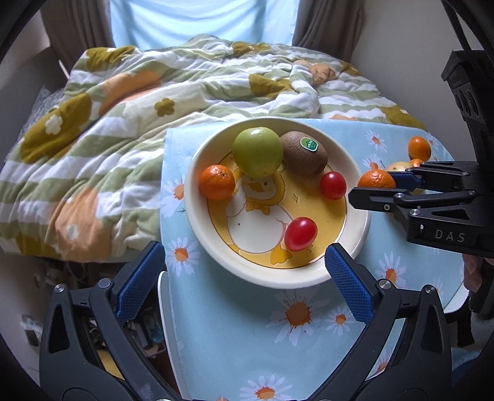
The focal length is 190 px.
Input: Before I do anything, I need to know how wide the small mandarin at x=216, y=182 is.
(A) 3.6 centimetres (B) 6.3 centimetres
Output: (A) 3.6 centimetres
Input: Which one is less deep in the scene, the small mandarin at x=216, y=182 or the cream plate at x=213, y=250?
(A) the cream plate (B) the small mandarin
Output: (A) the cream plate
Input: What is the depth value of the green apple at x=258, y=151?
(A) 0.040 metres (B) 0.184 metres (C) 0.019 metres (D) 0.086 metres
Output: (B) 0.184 metres
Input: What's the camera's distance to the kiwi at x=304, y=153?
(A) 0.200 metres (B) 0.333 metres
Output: (A) 0.200 metres
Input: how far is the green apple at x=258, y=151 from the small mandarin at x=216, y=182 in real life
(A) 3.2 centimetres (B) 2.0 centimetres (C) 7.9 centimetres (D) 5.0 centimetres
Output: (D) 5.0 centimetres
